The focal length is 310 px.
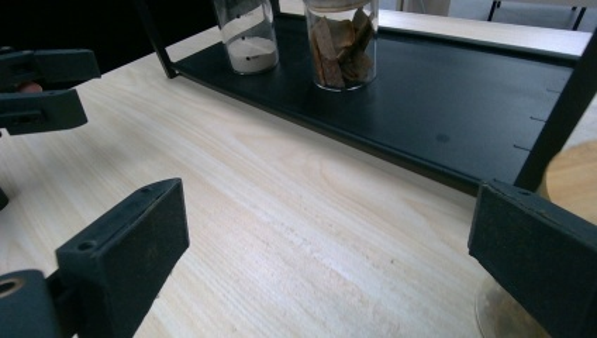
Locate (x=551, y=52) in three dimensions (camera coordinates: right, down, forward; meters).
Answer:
(0.233, -0.107, 0.279)

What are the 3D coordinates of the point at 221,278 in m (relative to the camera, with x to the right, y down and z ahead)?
(-0.044, 0.063, 0.177)

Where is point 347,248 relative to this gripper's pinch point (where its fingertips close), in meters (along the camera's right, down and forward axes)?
(0.020, 0.040, 0.068)

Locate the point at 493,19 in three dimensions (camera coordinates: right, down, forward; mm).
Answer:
(1254, -964, 1947)

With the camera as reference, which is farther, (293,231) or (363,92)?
(363,92)

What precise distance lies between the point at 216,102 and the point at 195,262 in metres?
0.19

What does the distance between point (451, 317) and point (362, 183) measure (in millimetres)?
97

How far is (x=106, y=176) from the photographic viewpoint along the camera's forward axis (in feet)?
0.85

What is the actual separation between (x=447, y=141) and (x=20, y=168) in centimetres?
37.3

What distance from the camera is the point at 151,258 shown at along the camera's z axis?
0.07m

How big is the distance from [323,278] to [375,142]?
4.13 inches

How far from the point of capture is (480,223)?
89 mm

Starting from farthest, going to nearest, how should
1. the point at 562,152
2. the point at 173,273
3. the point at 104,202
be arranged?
the point at 104,202
the point at 173,273
the point at 562,152

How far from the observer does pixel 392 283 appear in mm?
162

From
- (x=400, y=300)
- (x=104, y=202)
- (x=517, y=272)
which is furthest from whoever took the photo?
(x=104, y=202)

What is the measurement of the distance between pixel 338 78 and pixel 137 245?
25.0 centimetres

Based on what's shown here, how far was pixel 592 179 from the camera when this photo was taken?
0.300ft

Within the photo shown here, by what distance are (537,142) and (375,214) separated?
0.303 ft

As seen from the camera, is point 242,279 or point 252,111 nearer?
point 242,279

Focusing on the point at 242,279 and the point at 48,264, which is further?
the point at 48,264

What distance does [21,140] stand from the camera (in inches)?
12.65

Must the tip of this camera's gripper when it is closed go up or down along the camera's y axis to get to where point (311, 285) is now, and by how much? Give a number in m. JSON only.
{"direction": "down", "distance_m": 0.057}

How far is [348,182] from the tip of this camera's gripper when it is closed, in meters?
0.11

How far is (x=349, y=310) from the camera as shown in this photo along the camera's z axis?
15.5 centimetres

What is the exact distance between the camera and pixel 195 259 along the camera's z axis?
0.617 feet

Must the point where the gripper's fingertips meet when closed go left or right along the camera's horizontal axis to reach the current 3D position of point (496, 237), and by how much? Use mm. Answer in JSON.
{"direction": "right", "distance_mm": 45}

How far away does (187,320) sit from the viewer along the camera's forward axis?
161 mm
